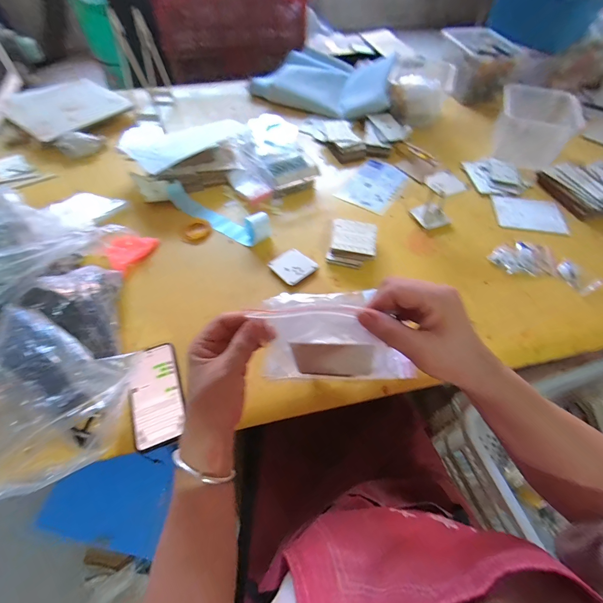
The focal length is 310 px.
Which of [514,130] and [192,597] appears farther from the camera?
[514,130]

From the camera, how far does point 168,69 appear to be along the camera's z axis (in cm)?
157.6

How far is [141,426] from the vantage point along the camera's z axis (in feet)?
1.528

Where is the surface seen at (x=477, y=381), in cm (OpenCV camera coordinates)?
(15.3, 6.9, 27.2)

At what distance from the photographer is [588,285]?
2.065 ft

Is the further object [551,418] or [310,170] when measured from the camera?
[310,170]

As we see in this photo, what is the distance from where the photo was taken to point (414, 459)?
0.561 meters

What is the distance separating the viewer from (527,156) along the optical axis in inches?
38.89

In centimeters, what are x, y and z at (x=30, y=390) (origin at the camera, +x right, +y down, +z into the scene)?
(-32.0, 10.5, 37.0)

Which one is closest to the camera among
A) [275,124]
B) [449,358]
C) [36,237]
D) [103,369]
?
[449,358]

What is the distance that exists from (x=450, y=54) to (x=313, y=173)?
0.935m

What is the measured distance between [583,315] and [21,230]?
0.965 metres

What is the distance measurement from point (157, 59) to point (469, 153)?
1.019 meters

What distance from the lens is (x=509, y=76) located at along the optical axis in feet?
3.574

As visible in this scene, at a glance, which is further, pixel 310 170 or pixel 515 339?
pixel 310 170

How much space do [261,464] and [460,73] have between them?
1.468m

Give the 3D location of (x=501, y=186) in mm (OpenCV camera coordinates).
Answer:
(522, -299, 817)

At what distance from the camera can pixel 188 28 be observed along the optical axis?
145.0 cm

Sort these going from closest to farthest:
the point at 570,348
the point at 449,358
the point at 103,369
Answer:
the point at 449,358
the point at 103,369
the point at 570,348

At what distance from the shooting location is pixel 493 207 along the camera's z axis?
77.2 cm

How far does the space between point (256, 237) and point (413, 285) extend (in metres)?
0.458

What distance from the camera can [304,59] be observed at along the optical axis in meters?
1.161

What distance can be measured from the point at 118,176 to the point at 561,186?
3.795ft
